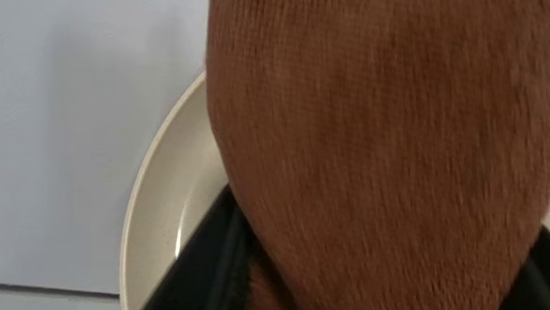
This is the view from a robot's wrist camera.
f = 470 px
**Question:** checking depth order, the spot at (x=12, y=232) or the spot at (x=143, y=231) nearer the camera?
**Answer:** the spot at (x=143, y=231)

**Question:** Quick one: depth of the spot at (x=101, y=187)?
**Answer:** 0.244 m

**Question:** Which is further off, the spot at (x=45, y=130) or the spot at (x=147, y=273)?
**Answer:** the spot at (x=45, y=130)

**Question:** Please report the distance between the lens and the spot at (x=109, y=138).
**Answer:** 0.252 m

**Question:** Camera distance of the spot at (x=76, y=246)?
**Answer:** 0.237 m

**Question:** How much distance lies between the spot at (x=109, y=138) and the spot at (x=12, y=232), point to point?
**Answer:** 0.071 m

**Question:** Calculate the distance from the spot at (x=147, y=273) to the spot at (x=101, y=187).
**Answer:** 0.055 m

